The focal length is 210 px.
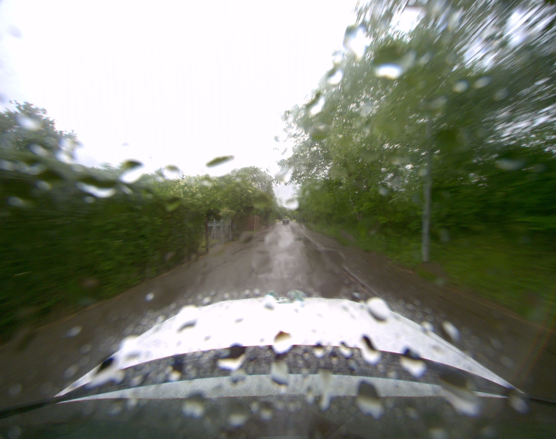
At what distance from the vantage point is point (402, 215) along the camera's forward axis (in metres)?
6.95

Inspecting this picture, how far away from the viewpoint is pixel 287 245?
39.8 feet

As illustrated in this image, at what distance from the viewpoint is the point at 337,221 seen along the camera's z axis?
1708 cm

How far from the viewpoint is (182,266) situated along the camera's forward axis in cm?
659

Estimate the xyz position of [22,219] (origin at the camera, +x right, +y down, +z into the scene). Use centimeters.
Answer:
(-329, 1, 264)

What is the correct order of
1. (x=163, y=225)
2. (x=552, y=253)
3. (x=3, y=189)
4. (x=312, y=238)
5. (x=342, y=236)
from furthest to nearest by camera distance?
(x=312, y=238) > (x=342, y=236) > (x=163, y=225) > (x=552, y=253) > (x=3, y=189)

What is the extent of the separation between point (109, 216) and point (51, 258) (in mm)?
1131

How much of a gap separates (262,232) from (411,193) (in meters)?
19.0

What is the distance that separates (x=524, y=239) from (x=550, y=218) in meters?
1.13

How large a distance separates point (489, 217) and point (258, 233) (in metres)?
18.1

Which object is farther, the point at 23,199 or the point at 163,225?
the point at 163,225

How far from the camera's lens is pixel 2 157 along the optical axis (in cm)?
249

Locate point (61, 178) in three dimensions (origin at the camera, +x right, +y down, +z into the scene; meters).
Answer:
(-3.32, -0.59, 3.13)

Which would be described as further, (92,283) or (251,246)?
(251,246)

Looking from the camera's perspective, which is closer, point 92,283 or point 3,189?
point 3,189

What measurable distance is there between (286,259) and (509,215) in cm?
578

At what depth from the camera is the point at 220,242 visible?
1116cm

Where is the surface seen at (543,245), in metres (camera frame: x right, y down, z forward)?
(4.37, 0.45, 3.47)

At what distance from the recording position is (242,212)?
15.6 metres

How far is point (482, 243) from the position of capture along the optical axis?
4489mm

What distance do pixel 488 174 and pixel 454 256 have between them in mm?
1994

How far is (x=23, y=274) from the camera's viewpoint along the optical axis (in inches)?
105

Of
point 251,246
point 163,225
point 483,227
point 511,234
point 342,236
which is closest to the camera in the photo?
point 511,234
